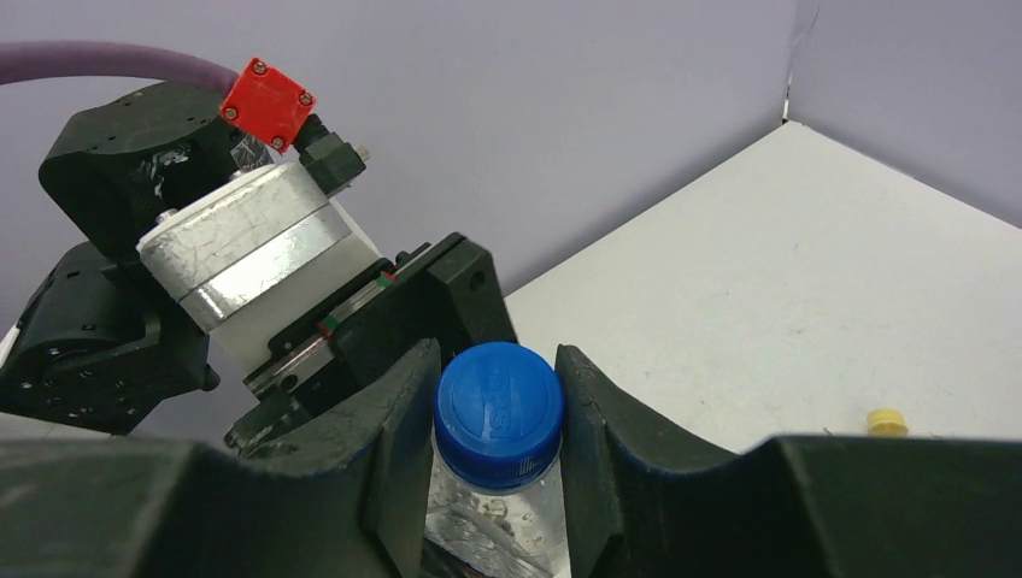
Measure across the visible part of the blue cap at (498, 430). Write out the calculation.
True size ~ 3.3 cm
Edges: (498, 342), (498, 489)
Size in pixels = 489 - 342 = 147 px
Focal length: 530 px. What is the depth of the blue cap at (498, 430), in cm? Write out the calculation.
Distance = focal length * true size / size in pixels = 530 * 3.3 / 147 = 11.9 cm
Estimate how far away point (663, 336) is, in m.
0.659
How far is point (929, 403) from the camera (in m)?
0.520
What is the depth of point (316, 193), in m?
0.167
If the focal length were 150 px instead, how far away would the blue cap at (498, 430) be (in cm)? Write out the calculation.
Distance = focal length * true size / size in pixels = 150 * 3.3 / 147 = 3.4 cm
